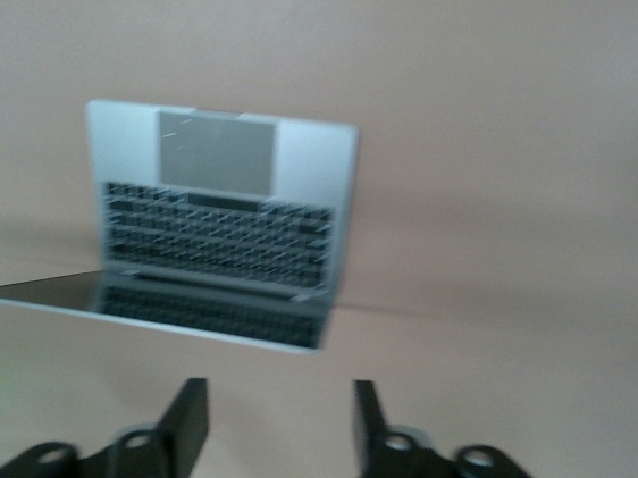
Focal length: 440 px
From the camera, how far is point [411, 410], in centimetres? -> Roughly 57.7 centimetres from the viewpoint.
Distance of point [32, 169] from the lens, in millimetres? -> It's 528 millimetres away.
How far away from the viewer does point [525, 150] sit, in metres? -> About 0.462 metres from the camera.
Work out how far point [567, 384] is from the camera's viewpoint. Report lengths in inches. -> About 21.3 inches from the camera.
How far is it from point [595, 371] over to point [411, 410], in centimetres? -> 22.7 centimetres
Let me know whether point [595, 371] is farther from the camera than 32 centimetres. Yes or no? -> Yes
